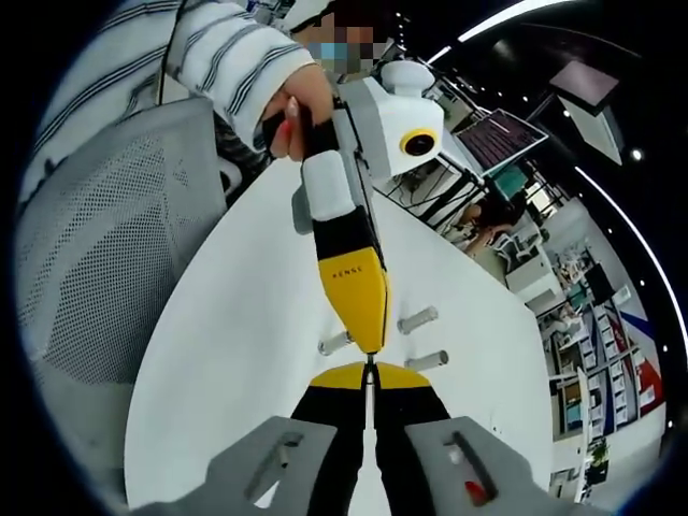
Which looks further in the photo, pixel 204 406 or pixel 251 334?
pixel 251 334

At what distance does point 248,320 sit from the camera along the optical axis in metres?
0.220

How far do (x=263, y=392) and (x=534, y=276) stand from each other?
3.548 metres

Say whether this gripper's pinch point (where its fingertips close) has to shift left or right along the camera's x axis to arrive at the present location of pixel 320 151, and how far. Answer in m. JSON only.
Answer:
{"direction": "left", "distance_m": 0.024}

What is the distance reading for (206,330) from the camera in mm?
187

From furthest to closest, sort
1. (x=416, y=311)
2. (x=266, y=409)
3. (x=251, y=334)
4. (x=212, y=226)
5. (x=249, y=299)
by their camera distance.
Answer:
(x=416, y=311) > (x=212, y=226) > (x=249, y=299) > (x=251, y=334) > (x=266, y=409)

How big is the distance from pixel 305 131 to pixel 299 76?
4.6cm

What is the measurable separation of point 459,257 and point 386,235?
10.62 inches

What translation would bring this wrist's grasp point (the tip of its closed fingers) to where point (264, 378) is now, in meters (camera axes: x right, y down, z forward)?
(-0.099, 0.056, 0.071)

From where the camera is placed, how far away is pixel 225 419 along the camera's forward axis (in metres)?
0.149

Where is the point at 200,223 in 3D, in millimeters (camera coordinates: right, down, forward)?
(-201, -51, 237)

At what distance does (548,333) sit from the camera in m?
2.770

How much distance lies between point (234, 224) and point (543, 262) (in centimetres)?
362.6

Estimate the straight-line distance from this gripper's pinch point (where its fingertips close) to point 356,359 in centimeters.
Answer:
15.3

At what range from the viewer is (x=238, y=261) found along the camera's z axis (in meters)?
0.248

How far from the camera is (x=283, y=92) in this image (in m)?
0.124

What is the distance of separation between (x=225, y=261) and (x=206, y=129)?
0.163 metres

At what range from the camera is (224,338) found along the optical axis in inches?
7.66

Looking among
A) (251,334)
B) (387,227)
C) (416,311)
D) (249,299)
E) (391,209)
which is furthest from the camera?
(391,209)

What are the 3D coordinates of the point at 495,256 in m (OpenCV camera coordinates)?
(2.174, -0.112, 3.174)

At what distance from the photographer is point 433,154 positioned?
0.506 ft

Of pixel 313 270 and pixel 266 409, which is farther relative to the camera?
pixel 313 270

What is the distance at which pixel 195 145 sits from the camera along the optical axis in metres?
0.182

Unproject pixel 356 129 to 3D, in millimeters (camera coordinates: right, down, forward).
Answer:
(-1, -83, 123)

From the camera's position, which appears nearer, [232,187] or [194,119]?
[194,119]

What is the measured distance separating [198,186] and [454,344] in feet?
1.570

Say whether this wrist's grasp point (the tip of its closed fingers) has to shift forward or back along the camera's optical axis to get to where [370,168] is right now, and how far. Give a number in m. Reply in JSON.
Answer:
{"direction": "forward", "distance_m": 0.036}
